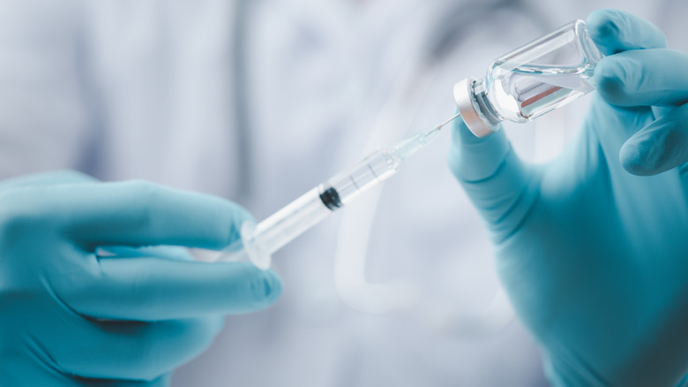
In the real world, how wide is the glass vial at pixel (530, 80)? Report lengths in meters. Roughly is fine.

0.02

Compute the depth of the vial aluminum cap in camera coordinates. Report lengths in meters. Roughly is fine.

0.18

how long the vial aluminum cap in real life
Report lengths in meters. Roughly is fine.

0.02

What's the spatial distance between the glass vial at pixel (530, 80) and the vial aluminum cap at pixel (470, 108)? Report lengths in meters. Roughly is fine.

0.02

